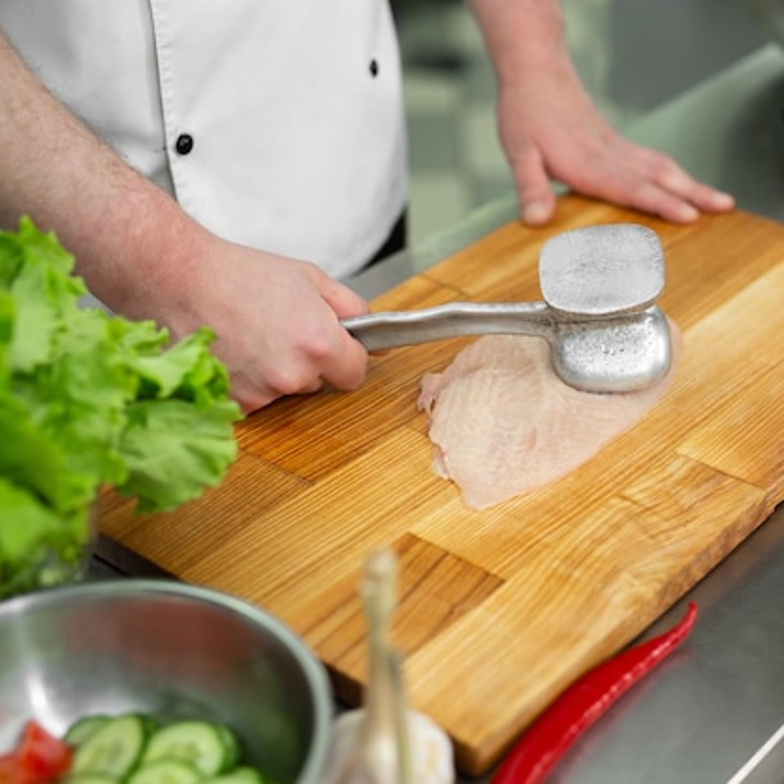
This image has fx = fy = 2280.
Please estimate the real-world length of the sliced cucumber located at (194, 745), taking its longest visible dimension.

0.04 meters

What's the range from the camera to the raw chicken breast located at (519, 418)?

1.36 meters

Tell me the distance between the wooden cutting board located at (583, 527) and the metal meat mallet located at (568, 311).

0.14 meters

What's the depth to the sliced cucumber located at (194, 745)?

1.09 meters

